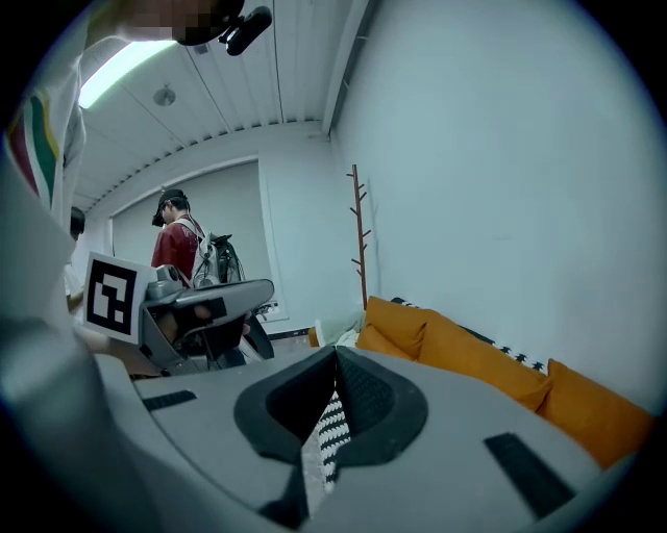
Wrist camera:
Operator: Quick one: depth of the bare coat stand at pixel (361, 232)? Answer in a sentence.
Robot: The distance between the lens and the bare coat stand at pixel (361, 232) is 1.2 m.
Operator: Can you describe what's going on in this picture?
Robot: A wide-angle view looks past gripper jaws into a white-walled room with a bright ceiling light. Orange cushions lie along the wall on the right, with a bare wooden coat rack behind them. On the left, a person in a dark cap and red top wears a backpack, near a gripper device with a black and white square marker.
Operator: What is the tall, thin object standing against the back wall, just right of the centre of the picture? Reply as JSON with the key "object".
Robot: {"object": "coat rack"}
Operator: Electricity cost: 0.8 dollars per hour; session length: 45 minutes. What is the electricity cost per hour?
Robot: 0.8 dollars per hour
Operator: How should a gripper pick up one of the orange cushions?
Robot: Pinch an edge or corner and lift.
